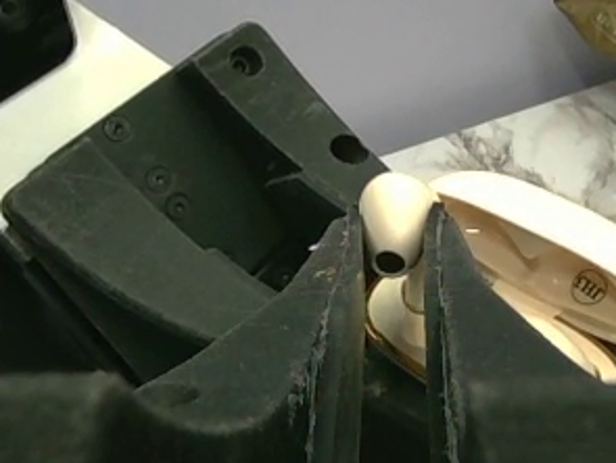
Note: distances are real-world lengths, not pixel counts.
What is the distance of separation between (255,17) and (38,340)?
47.5 cm

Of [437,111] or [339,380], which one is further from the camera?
[437,111]

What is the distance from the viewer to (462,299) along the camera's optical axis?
0.341 feet

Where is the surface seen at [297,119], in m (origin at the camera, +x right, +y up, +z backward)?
(-0.002, 0.027, -0.196)

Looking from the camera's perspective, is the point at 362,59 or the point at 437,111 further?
the point at 437,111

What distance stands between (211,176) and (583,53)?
0.748 meters

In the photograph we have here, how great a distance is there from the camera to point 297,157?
0.626 feet

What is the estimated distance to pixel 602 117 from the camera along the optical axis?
796 millimetres

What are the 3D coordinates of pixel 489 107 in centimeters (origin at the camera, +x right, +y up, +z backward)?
(19.5, 13.3, -86.2)

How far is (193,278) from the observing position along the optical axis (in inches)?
6.84

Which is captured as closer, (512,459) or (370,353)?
(512,459)

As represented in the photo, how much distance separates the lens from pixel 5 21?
7.26 inches

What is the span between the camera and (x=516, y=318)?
9.7 cm

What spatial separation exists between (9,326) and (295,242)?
0.139 metres

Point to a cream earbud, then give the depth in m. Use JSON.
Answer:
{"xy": [391, 220], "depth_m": 0.141}

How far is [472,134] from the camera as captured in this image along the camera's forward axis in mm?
812

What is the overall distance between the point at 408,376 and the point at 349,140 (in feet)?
0.208

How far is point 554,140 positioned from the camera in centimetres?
78.4
